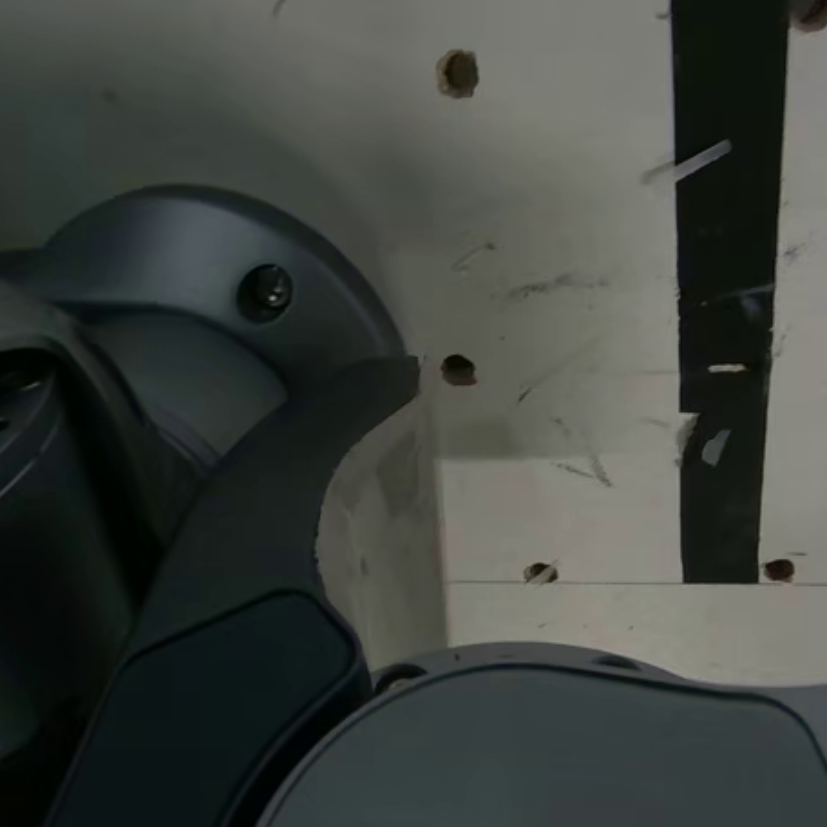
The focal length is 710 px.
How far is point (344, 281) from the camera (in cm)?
16.5
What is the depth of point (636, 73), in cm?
13.6
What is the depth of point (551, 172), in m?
0.15
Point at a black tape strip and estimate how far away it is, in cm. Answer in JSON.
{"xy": [728, 40], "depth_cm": 13.0}
